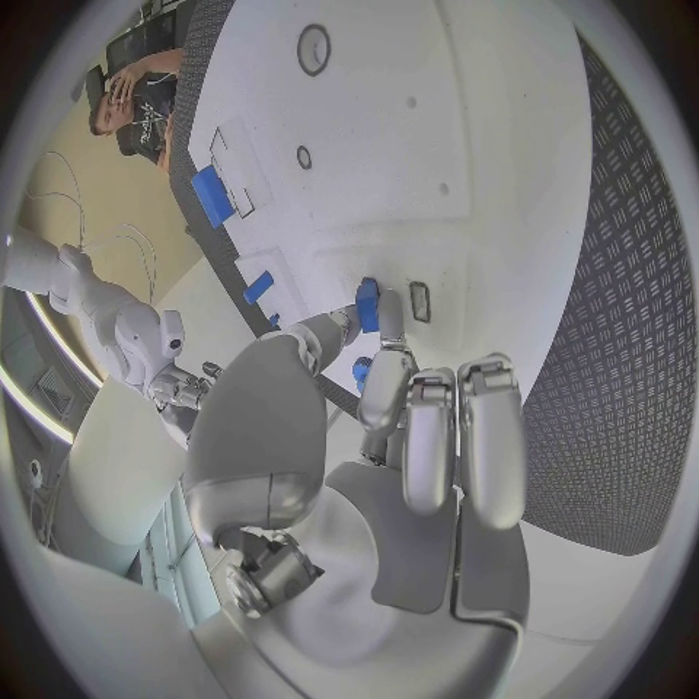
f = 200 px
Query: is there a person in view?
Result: Yes, at the upper left.
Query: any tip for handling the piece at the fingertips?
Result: Pinch it lightly and keep it steady.
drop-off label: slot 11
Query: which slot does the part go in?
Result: Slot 11
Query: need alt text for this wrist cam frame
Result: A silver robot hand works above a white surface with small parts on it, while a person sits in the background.
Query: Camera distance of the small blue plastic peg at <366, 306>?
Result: approx. 0.120 m
